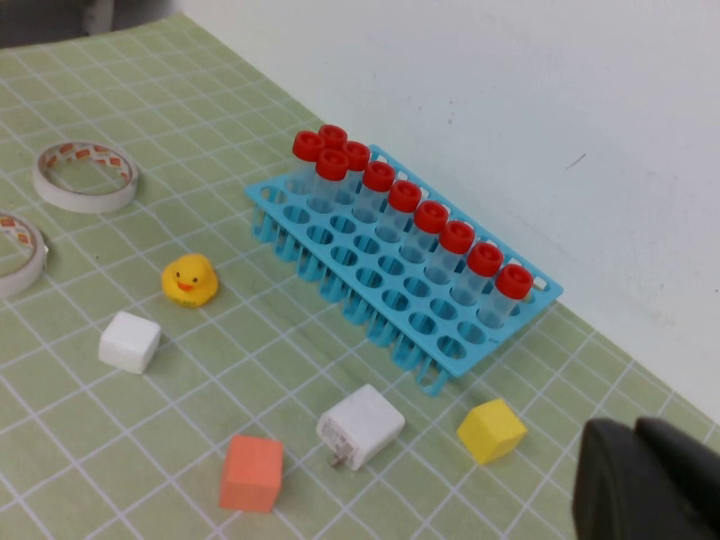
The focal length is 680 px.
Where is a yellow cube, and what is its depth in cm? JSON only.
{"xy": [492, 430], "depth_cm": 54.3}
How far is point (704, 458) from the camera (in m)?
0.097
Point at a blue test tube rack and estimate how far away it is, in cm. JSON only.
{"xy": [336, 252], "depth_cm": 64.2}
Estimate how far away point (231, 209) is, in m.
0.714
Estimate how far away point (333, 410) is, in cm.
51.3
